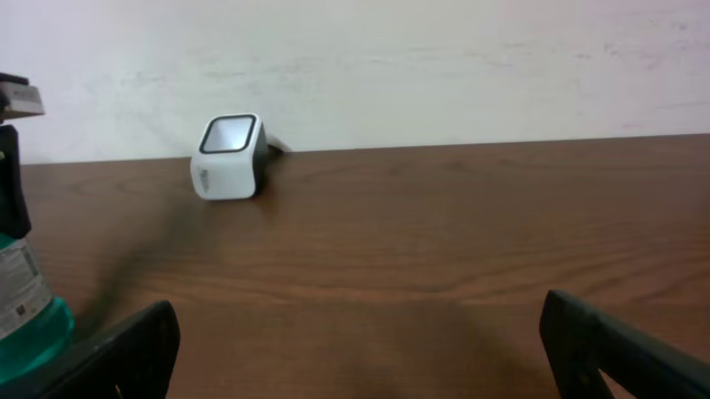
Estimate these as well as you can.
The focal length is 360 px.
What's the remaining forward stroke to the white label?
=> Approximately 5.5 inches.
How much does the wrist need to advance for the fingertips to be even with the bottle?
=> Roughly 5.4 inches.
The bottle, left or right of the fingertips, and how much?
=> Maybe 9.5 inches to the left.
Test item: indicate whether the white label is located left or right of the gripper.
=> That's left.
